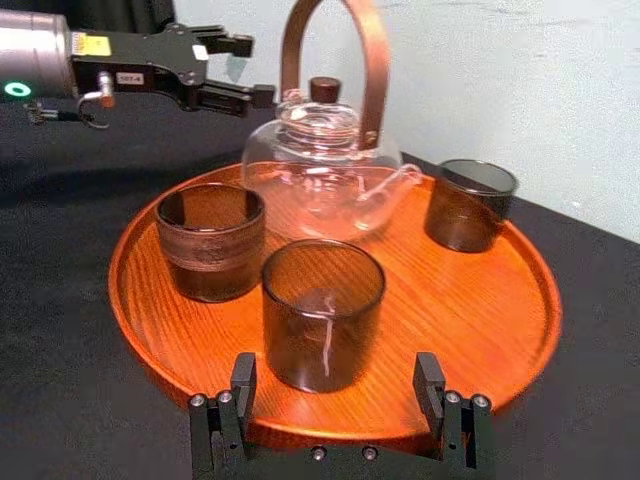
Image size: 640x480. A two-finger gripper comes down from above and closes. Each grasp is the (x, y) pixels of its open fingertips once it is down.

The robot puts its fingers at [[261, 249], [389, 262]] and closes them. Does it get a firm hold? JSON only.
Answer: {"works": false, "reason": "misses"}

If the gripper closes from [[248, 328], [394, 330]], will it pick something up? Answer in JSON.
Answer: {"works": true}

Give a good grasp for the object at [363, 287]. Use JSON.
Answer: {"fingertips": [[243, 303], [398, 318]]}

